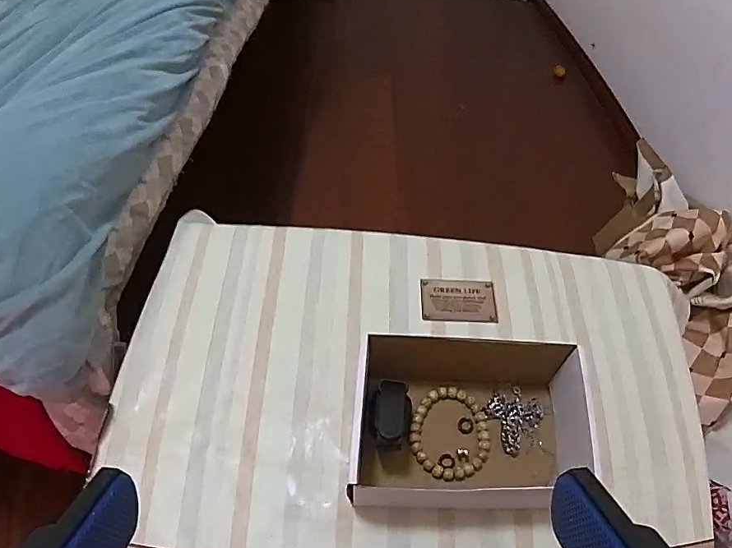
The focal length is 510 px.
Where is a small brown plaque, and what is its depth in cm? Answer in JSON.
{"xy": [445, 298], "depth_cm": 49.0}
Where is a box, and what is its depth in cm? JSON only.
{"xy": [482, 365], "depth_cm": 41.1}
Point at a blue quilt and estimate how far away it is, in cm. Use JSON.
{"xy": [30, 65], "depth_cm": 57.6}
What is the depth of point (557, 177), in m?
1.258
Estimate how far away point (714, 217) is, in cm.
74.0
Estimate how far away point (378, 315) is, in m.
0.481
